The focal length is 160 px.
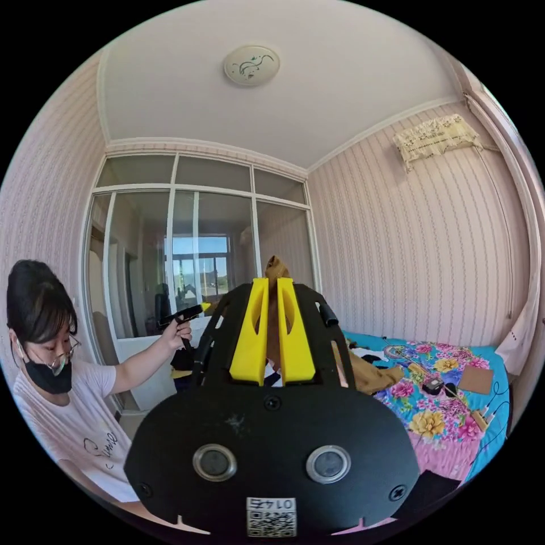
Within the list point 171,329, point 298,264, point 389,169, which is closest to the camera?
point 171,329

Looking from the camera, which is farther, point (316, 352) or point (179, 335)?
point (179, 335)

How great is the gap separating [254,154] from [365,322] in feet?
6.892

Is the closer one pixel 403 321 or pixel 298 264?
pixel 403 321

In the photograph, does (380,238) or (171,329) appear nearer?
(171,329)

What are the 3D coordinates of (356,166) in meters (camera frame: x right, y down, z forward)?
(0.818, -1.115, 1.229)

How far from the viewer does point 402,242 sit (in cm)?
102.5

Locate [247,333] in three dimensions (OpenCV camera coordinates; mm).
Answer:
(-13, 27, 75)

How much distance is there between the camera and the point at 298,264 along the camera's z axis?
6.318ft

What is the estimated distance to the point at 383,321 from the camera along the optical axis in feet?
4.015

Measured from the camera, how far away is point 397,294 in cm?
110.8

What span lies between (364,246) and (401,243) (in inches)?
14.39

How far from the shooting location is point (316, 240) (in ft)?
6.067

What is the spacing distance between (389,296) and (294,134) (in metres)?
1.712

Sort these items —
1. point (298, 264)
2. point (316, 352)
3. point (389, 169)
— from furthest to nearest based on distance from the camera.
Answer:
point (298, 264)
point (389, 169)
point (316, 352)

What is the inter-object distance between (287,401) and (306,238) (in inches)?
76.84

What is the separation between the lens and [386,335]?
3.911ft

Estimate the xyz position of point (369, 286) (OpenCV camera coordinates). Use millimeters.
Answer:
(900, 84, 1338)

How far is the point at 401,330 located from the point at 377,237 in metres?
0.843

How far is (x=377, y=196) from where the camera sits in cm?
113.0

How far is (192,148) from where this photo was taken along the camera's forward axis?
1077 mm

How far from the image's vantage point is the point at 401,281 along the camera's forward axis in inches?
42.23
